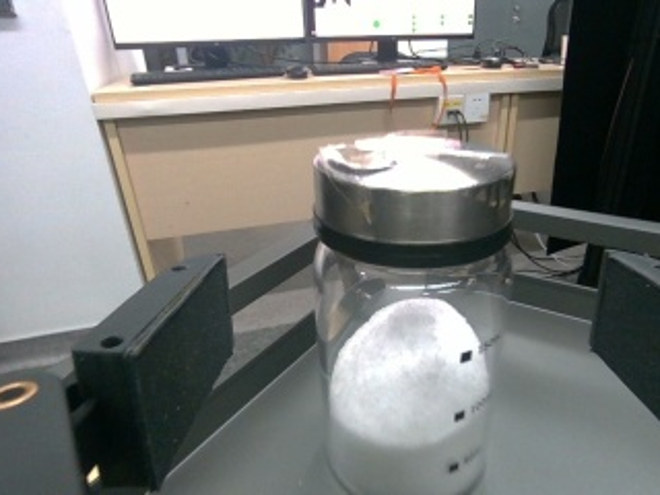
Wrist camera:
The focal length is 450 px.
depth from camera for the spot at (102, 79)
Answer in metres.

About 1.18 m.

Depth of the spot at (242, 157) from the viewer in metres?

About 1.23 m.

The spot at (628, 153) is how far from the spot at (298, 120) in metres?

About 0.93 m.

Tell me if the spot at (178, 83) is nearer to the camera than 2.2 m.

Yep.

Camera-to-spot at (240, 184) range in metres?

About 1.26 m.

Camera-to-spot at (298, 120) range in metres?

About 1.23 m.

Work out how far the spot at (102, 79) is from the spot at (240, 184). Answer in metres.

About 0.42 m.

Distance of the spot at (628, 153) from camera < 3 m?

Yep.

